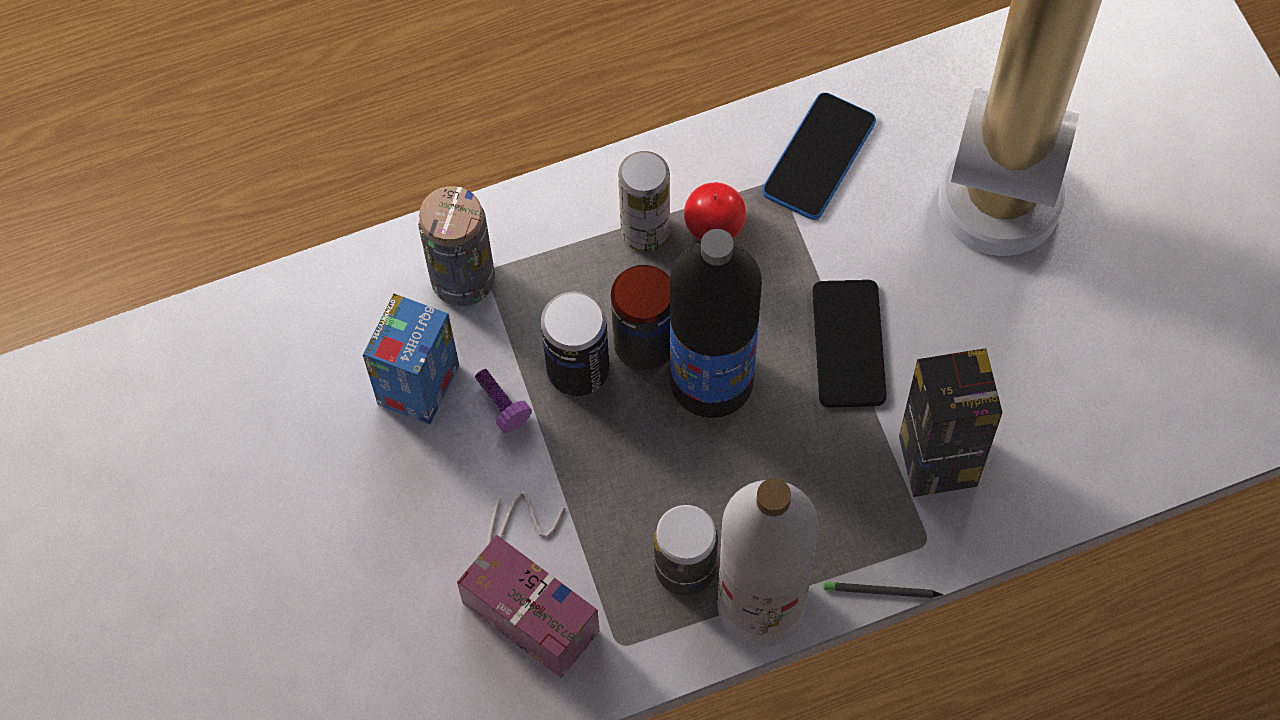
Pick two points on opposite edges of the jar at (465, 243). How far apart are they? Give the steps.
True size ≈ 6.6 cm
Edges: (424, 252), (488, 239)
Size in the image = sqrt((488 - 424)^2 + (252 - 239)^2) = 65 px
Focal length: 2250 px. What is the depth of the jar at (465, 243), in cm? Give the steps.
Depth = focal length * true size / size in the image = 2250 * 6.6 / 65 = 228.5 cm
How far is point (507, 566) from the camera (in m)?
2.205
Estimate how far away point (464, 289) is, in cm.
236.0
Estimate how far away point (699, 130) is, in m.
2.486
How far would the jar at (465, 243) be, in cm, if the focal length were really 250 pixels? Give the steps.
Depth = focal length * true size / size in the image = 250 * 6.6 / 65 = 25.4 cm
